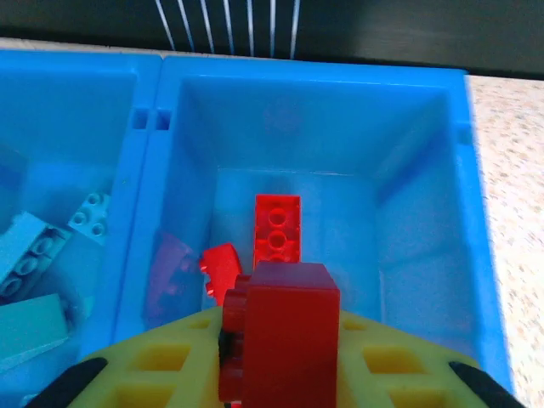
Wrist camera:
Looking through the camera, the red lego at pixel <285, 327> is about 7 cm away.
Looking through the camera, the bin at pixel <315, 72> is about 16 cm away.
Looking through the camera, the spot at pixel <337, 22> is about 27 cm away.
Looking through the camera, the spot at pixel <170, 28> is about 29 cm away.
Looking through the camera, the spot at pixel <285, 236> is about 23 cm away.
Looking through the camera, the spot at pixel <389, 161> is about 22 cm away.
